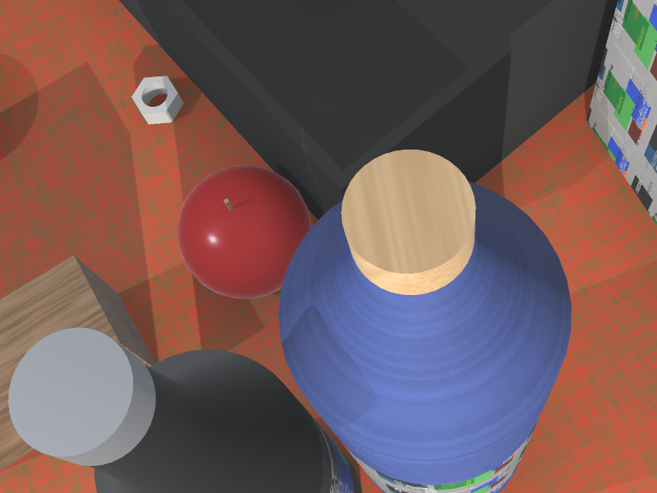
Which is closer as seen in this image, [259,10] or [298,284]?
[298,284]

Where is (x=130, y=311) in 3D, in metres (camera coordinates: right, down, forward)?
(-0.116, 0.038, 0.546)

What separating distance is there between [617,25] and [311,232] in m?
0.238

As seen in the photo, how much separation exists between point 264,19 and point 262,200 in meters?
0.166

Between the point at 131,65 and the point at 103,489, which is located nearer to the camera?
the point at 103,489

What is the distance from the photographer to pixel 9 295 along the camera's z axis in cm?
48.4

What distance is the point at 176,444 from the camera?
25.0cm

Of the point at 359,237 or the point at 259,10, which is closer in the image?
the point at 359,237

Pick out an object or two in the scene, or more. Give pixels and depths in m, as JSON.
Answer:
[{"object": "bottle", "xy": [426, 325], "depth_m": 0.231}]

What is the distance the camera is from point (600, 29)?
49.4cm

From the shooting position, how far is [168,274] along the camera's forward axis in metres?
0.551

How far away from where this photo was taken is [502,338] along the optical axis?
24.5cm

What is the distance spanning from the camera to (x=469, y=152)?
1.639 ft

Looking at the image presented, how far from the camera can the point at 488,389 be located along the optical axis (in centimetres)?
25.2

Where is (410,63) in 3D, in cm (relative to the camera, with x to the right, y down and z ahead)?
(5.0, -11.2, 57.4)

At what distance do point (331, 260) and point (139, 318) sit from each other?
31.8 cm

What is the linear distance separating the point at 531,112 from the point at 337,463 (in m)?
0.234

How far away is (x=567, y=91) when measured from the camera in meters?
0.534
